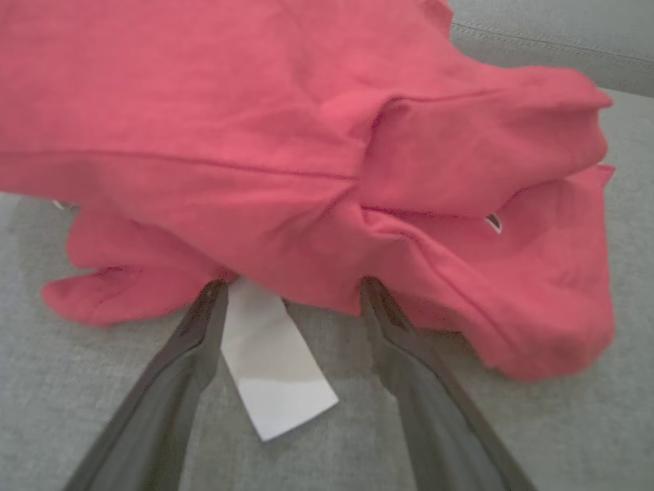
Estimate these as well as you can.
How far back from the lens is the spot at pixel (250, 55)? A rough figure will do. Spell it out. eight centimetres
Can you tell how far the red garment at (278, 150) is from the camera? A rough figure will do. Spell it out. seven centimetres
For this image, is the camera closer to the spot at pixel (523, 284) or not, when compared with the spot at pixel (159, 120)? no
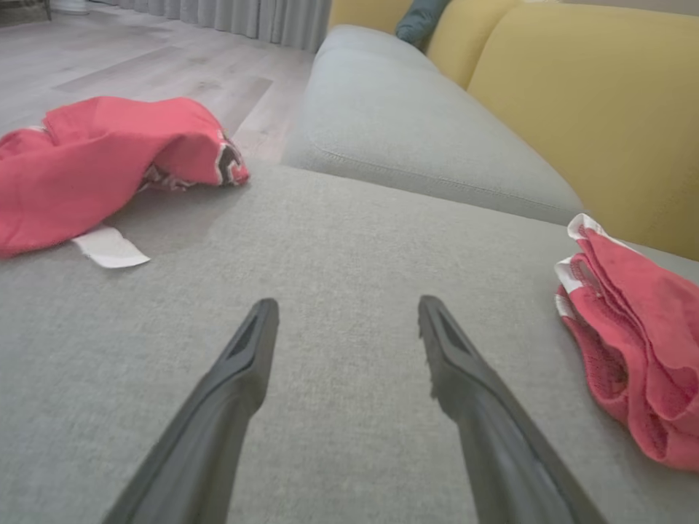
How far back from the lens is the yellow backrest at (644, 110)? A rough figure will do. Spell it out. sixty-three centimetres
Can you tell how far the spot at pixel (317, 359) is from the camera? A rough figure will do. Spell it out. nineteen centimetres
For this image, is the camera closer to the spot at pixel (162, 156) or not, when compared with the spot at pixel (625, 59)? yes
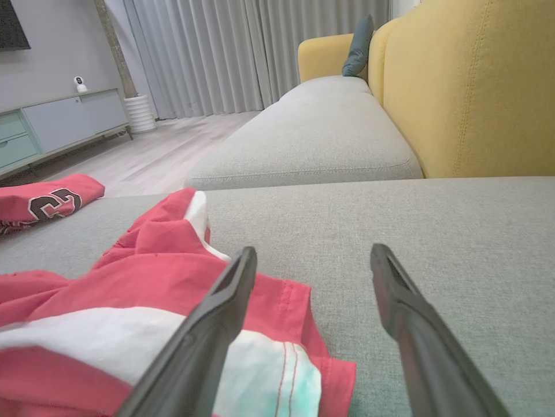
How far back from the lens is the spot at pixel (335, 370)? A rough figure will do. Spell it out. fourteen centimetres
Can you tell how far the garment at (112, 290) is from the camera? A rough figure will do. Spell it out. sixteen centimetres
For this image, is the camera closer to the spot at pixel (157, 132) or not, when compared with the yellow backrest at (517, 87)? no
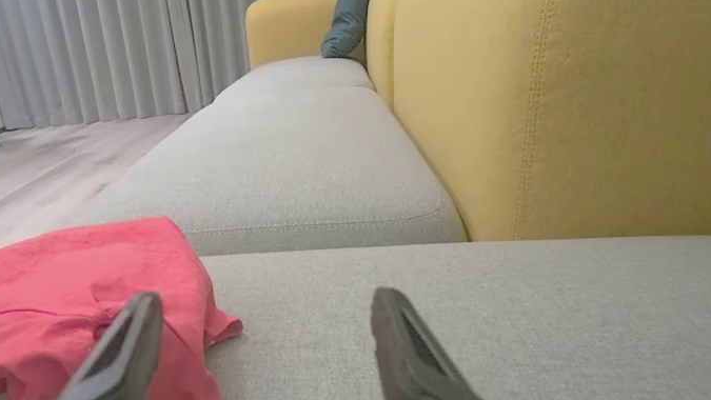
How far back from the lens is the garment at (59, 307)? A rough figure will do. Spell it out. twenty-one centimetres
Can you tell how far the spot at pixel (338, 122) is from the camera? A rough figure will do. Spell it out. one hundred eight centimetres
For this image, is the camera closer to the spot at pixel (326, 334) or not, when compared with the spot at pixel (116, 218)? yes
